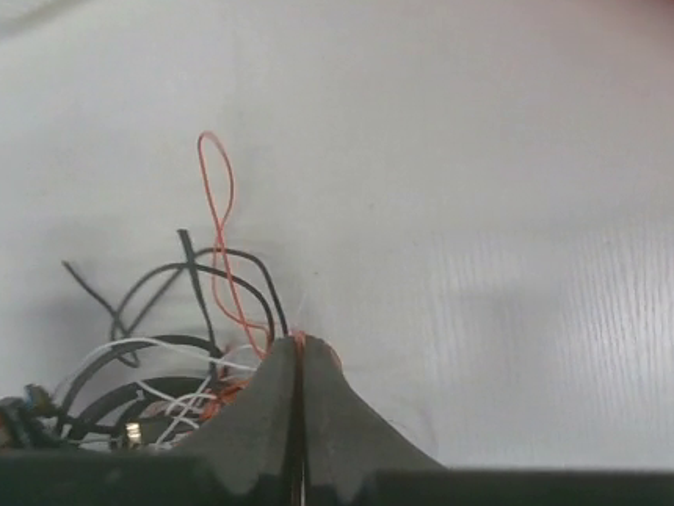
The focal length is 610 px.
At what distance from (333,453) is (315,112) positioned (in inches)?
13.07

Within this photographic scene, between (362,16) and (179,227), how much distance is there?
0.593 feet

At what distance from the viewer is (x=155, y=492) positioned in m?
0.033

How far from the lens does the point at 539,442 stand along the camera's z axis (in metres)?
0.332

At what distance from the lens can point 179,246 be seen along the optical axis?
1.361 feet

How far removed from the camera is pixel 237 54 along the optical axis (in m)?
0.413

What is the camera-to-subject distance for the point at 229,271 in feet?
1.314

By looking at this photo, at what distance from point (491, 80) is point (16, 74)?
14.34 inches

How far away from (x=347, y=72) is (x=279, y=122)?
0.172 ft

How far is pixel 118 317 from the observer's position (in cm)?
42.5

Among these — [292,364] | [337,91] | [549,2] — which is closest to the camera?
[292,364]

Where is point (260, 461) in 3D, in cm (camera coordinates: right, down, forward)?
(-1.0, 2.7, 7.6)

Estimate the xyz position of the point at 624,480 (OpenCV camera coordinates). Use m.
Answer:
(0.016, 0.013, 0.034)

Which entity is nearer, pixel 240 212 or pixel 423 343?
pixel 423 343

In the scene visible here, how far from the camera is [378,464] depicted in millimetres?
76

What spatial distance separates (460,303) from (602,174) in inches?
3.98

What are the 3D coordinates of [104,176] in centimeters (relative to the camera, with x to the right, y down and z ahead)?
(-17.0, -5.6, 44.0)

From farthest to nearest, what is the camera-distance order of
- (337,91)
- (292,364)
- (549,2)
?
(337,91) > (549,2) > (292,364)

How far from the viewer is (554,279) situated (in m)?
0.338

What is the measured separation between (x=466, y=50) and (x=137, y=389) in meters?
0.296

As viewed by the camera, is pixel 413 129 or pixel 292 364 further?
pixel 413 129

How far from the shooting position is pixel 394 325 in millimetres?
363
